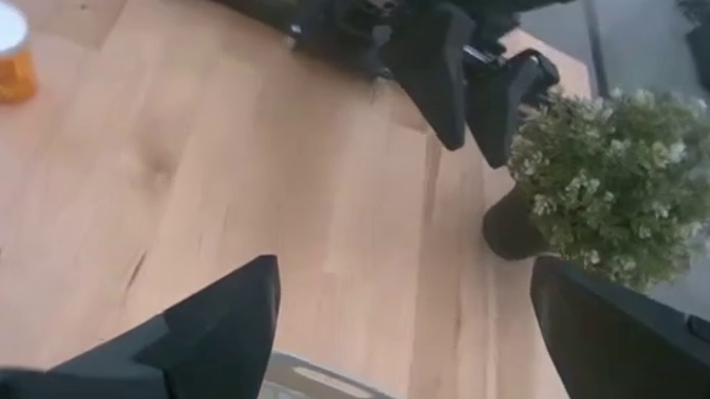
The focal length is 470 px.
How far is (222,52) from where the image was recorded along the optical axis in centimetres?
45.2

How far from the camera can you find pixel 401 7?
288 mm

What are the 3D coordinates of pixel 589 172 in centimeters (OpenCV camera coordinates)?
(17.3, -2.0, 34.3)

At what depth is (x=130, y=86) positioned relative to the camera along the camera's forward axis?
0.399m

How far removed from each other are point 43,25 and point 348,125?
28.0cm

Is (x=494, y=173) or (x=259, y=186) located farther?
(x=494, y=173)

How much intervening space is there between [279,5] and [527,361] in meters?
0.437

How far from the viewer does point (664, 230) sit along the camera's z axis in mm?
337

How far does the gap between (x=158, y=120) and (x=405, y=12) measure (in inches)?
9.15

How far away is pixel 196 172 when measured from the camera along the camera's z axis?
0.392m

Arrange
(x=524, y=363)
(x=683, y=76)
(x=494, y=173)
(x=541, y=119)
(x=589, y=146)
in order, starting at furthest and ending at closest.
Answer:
1. (x=683, y=76)
2. (x=494, y=173)
3. (x=524, y=363)
4. (x=541, y=119)
5. (x=589, y=146)

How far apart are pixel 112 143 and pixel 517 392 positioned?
0.423 m

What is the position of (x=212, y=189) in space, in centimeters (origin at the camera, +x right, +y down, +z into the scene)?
(-12.0, -0.8, 39.3)

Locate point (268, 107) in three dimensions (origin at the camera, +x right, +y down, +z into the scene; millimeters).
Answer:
(-83, -88, 449)

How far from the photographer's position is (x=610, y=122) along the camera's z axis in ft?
1.166

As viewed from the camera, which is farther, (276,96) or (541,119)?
(276,96)

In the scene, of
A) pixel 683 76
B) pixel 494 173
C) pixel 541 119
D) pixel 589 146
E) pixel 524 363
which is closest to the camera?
pixel 589 146

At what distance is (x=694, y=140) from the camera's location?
34.1 cm

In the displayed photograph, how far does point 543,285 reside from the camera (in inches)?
3.90

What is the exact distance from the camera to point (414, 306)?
0.428 metres

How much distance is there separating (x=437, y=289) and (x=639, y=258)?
0.172 m

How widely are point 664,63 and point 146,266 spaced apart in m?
3.164
